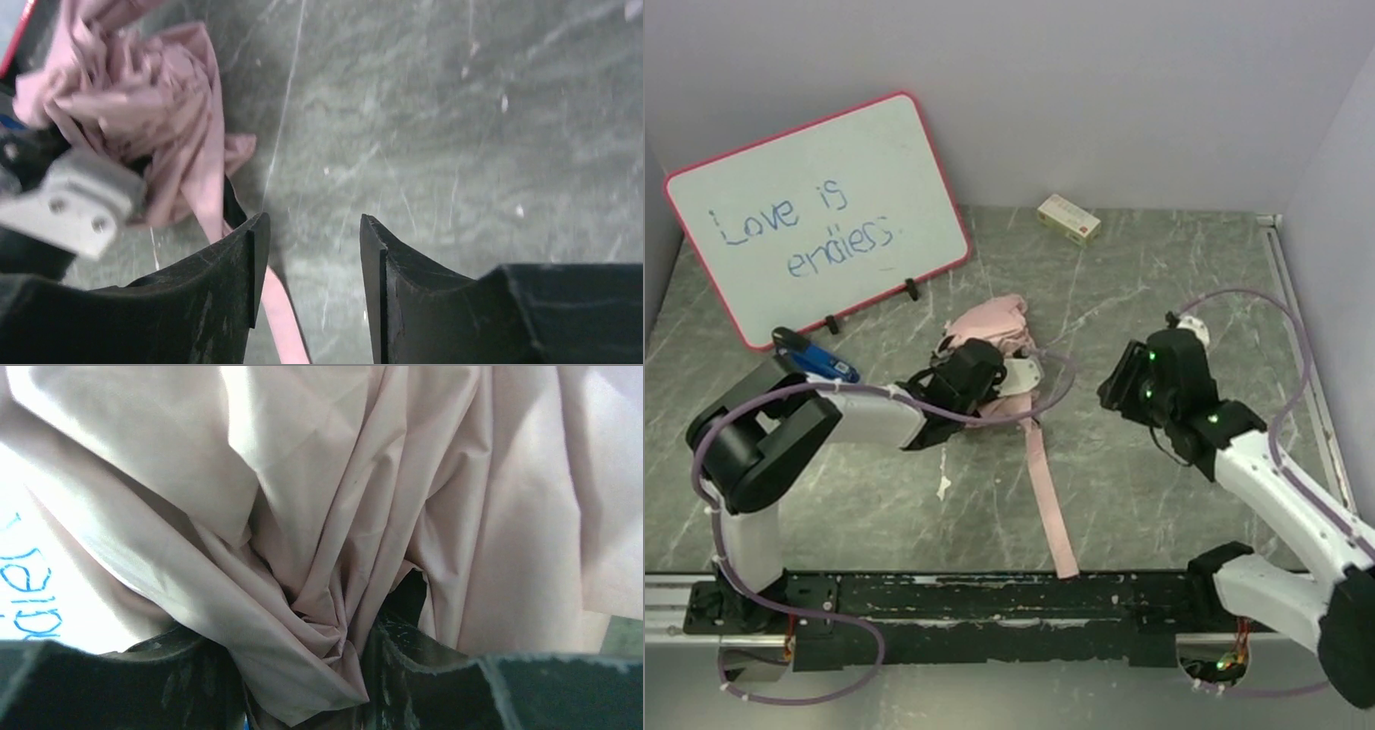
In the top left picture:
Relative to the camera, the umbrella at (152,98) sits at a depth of 20.8 cm.
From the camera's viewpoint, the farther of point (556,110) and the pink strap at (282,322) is the pink strap at (282,322).
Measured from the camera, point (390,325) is 8.0 cm away.
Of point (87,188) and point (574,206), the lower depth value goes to point (87,188).
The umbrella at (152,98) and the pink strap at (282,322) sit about 20.6 cm from each other.
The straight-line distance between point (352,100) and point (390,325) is 18.9 cm.
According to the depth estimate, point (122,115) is 21.3 cm from the camera.
